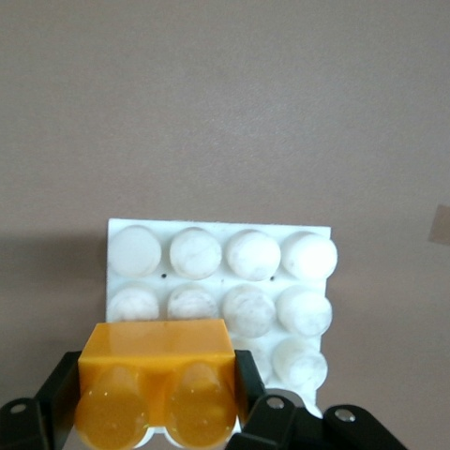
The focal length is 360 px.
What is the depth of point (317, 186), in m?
0.212
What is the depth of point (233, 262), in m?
0.192
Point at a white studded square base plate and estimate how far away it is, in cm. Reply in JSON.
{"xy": [254, 258], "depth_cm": 19.0}
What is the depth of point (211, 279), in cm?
20.1
